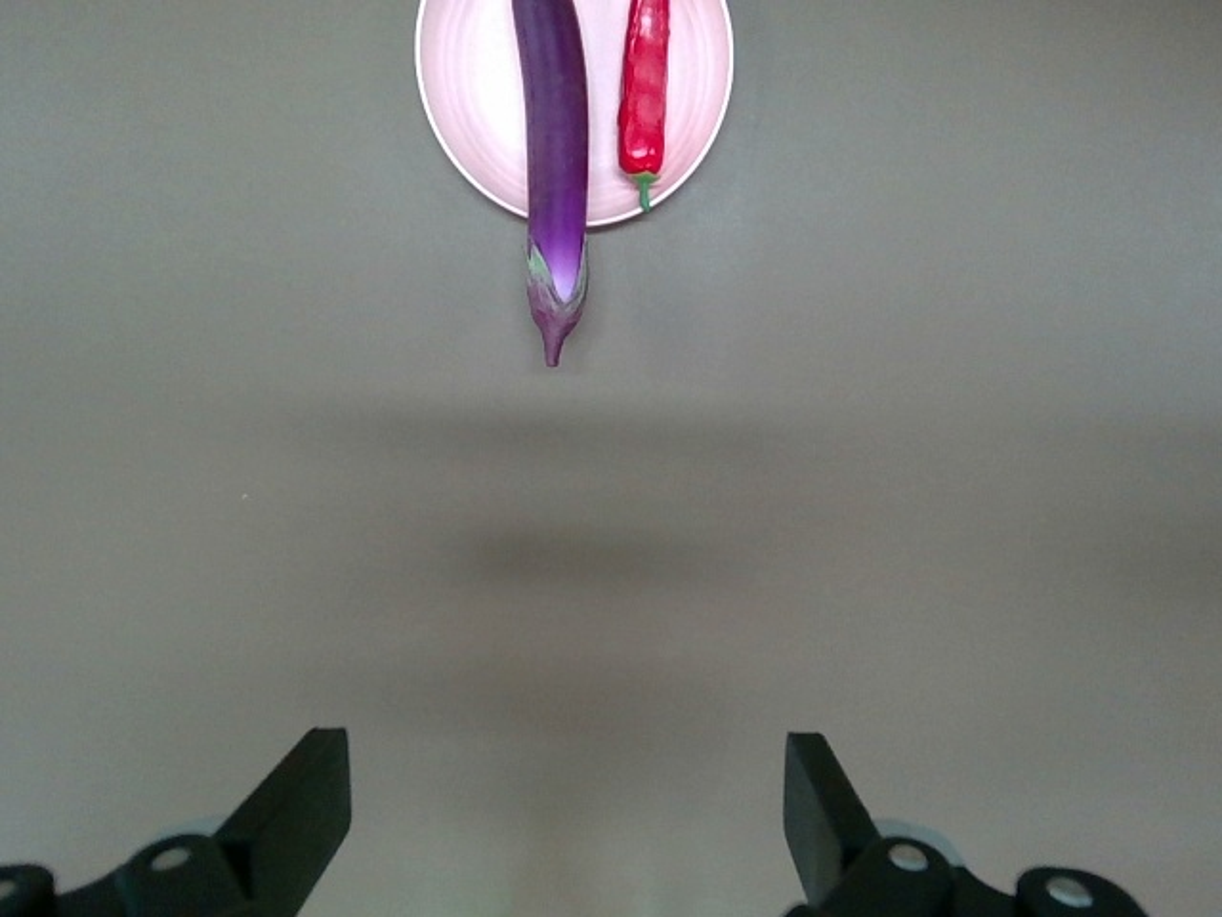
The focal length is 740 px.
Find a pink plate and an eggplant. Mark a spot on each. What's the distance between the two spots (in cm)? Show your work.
Pink plate: at (468, 75), depth ~ 47.3 cm
Eggplant: at (548, 48), depth ~ 43.8 cm
Offset across the image ~ 5.5 cm
Depth offset = 47.3 - 43.8 = 3.5 cm
Total distance = sqrt(offset across the image**2 + depth offset**2) = sqrt(5.5**2 + 3.5**2) = 6.5 cm
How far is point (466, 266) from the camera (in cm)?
50.7
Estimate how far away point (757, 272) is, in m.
0.513
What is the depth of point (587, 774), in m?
0.604
